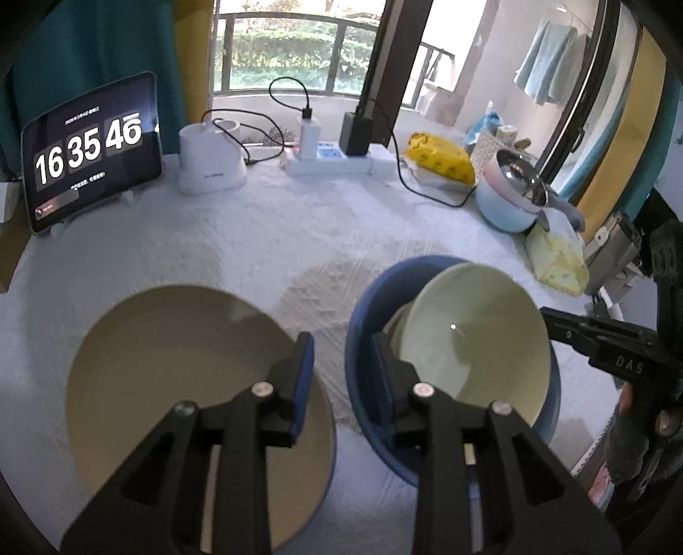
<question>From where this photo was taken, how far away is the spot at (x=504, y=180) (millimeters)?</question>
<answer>Its depth is about 305 millimeters.</answer>
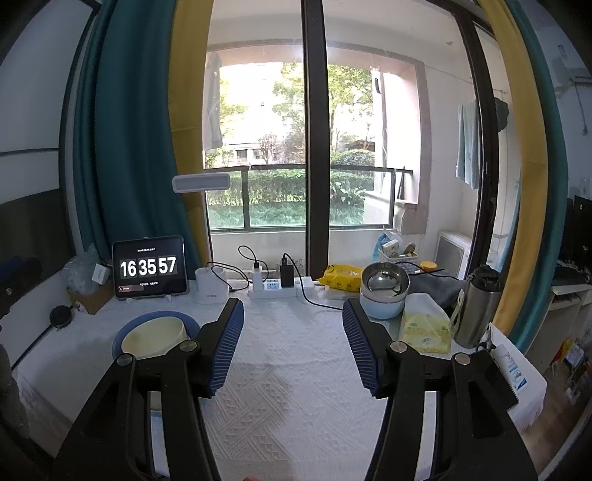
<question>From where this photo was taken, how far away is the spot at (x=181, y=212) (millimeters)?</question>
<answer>Its depth is about 589 millimeters.</answer>
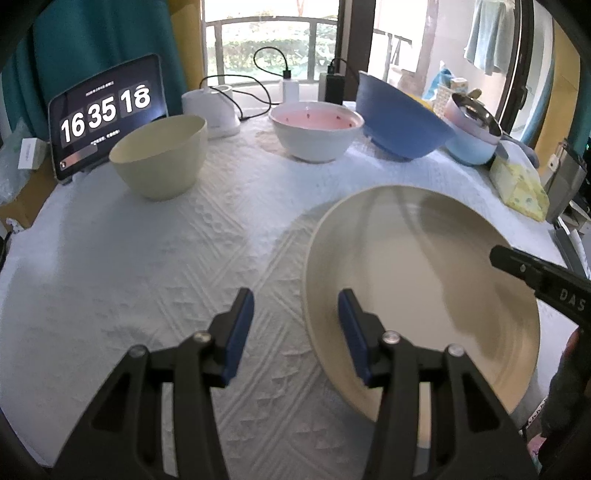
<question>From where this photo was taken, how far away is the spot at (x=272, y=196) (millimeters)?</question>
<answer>Its depth is about 228 millimeters.</answer>
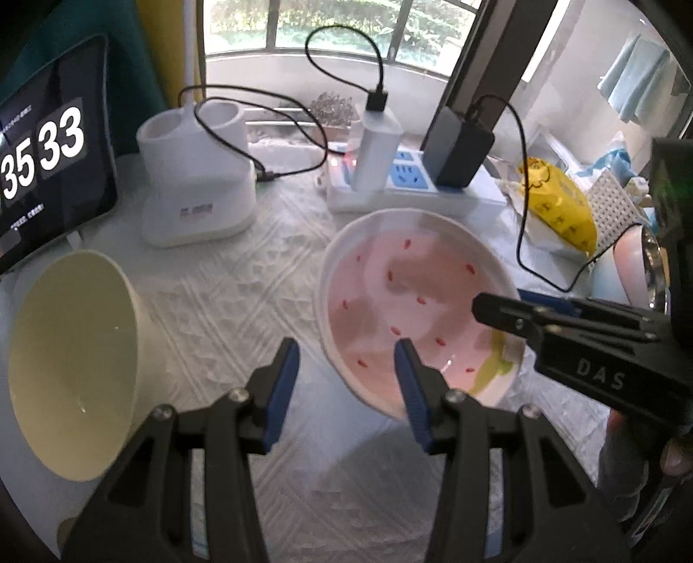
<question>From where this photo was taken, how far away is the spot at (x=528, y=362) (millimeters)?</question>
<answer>Its depth is about 176 millimeters.</answer>
